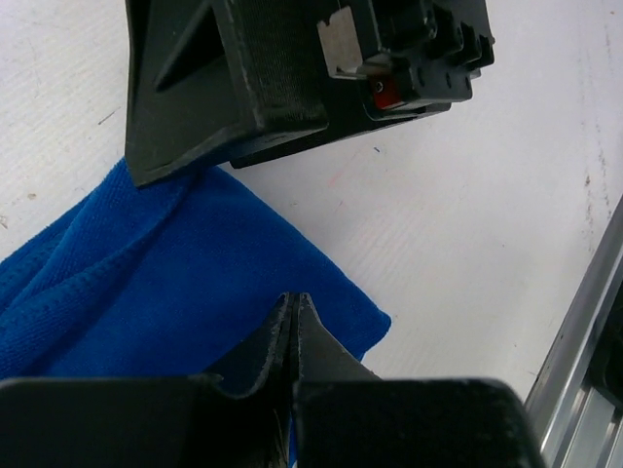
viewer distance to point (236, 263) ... 16.2 cm
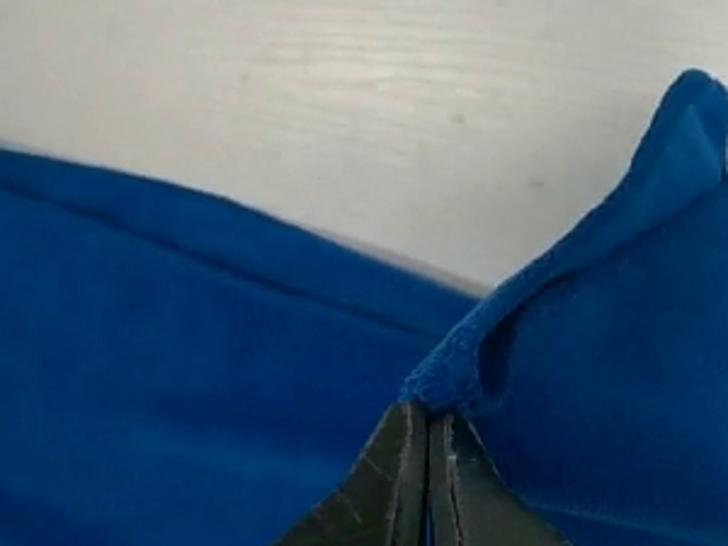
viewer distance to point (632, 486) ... 26.1 cm
